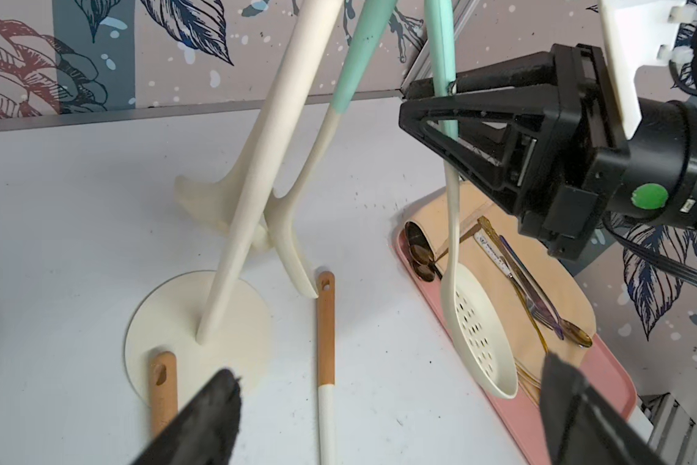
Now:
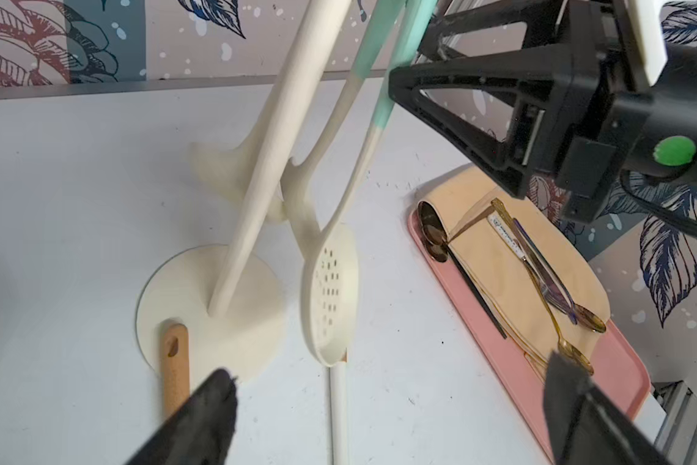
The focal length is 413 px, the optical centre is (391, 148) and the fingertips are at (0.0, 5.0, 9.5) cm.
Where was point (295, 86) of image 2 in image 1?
[276, 123]
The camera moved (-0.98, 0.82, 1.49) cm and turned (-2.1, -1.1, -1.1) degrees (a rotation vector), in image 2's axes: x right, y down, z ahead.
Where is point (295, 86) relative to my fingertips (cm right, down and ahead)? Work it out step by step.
Match in image 1: (276, 123)
Lens distortion: small, but non-square pixels can throw off triangulation
Depth ≈ 23.3 cm
Right of the camera ≈ -5.4 cm
Down from the camera ≈ -3.3 cm
Offset = (right, down, depth) - fingertips = (-5.4, -3.3, 23.3) - (0.0, 5.0, 9.5) = (-5.4, -8.3, 13.8) cm
Would the fingertips close on that exact spot? no
